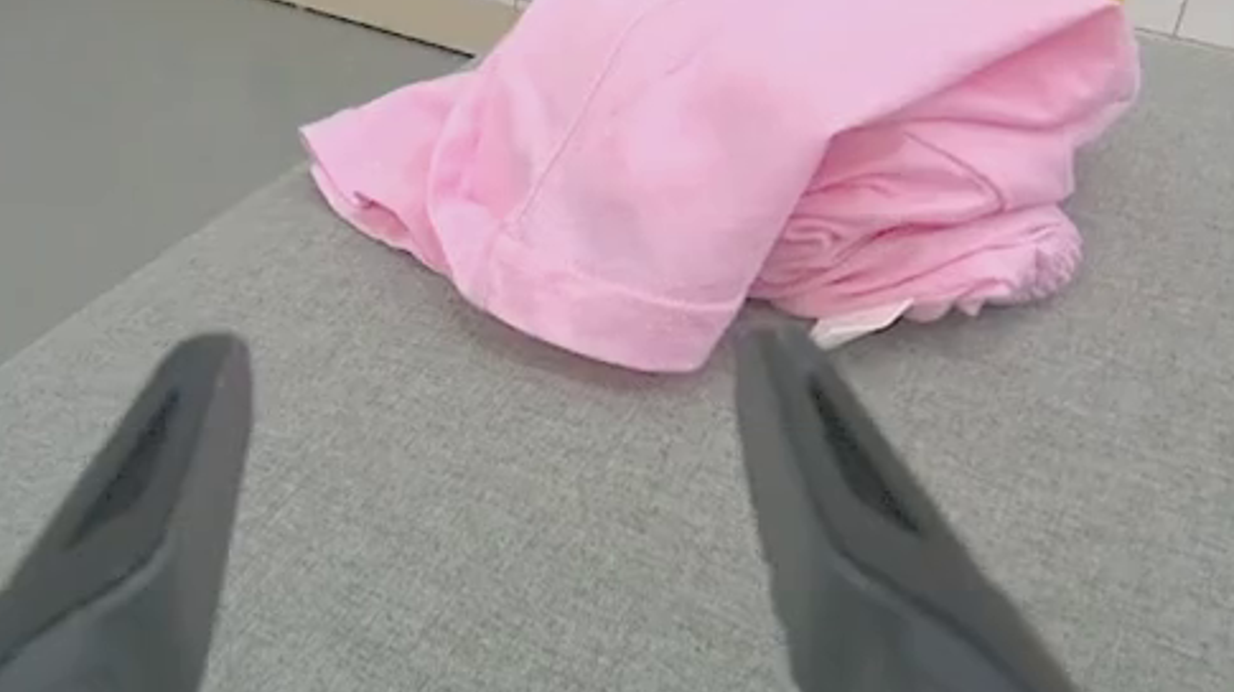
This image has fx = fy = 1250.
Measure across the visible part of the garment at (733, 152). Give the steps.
Physical size ≈ 22.3 cm
Opposite edges: (340, 218), (1138, 85)
Apparent size = sqrt((1138 - 340)^2 + (218 - 85)^2) = 809 px
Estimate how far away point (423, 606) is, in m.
0.261
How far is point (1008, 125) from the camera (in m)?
0.302
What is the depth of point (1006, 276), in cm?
30.8
